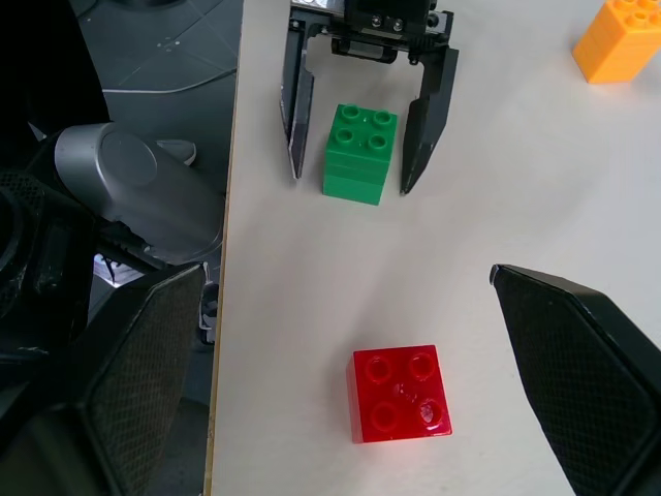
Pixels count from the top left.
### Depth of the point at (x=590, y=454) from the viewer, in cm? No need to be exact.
7 cm from the camera.

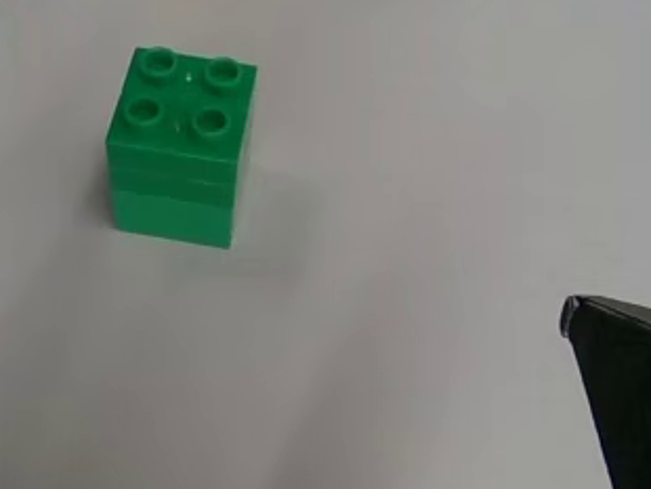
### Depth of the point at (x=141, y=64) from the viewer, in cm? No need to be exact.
19 cm from the camera.

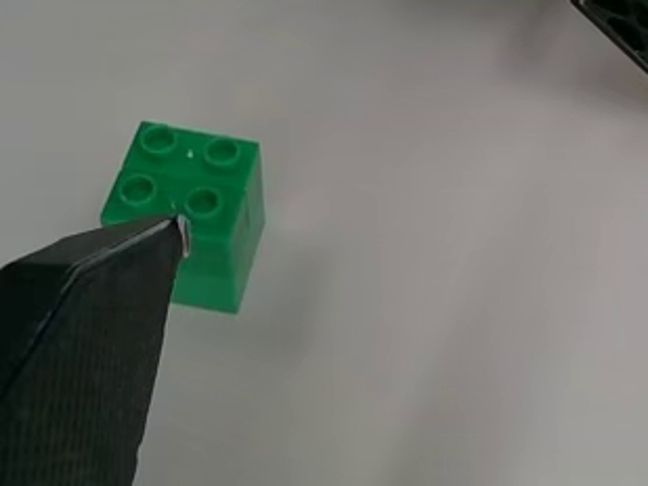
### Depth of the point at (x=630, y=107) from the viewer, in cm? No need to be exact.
26 cm from the camera.

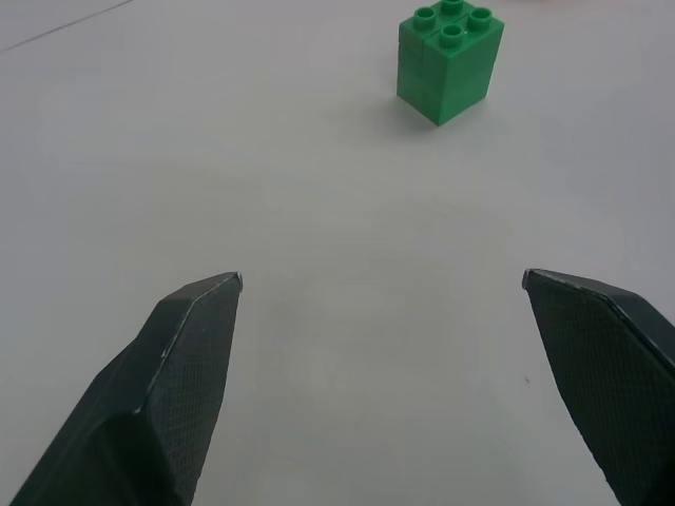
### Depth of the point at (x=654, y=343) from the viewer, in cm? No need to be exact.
6 cm from the camera.

